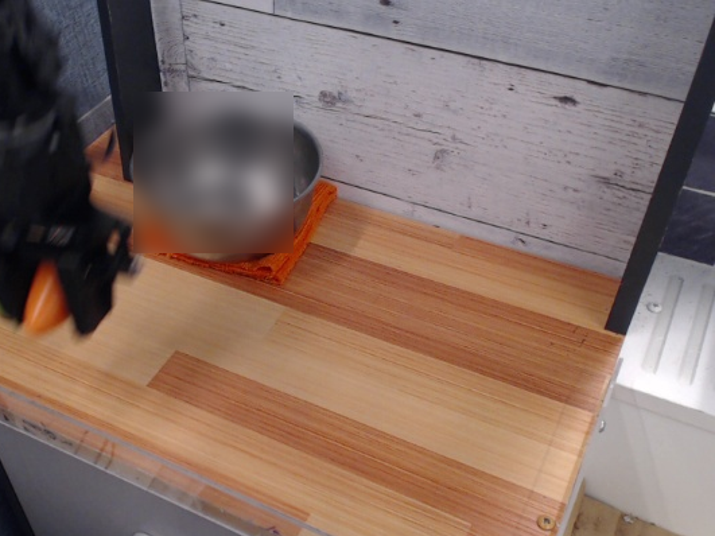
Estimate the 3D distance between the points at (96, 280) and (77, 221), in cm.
3.2
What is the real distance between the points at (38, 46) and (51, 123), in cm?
3.4
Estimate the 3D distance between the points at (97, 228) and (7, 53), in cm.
8.1
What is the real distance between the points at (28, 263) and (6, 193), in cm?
6.1
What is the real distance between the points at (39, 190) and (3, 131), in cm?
3.1
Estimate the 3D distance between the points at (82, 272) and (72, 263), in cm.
0.7
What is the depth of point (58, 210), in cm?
37.7
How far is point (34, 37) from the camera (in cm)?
33.0
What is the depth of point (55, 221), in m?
0.370
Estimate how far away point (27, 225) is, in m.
0.370
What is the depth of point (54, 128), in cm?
36.4
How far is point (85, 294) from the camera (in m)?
0.384
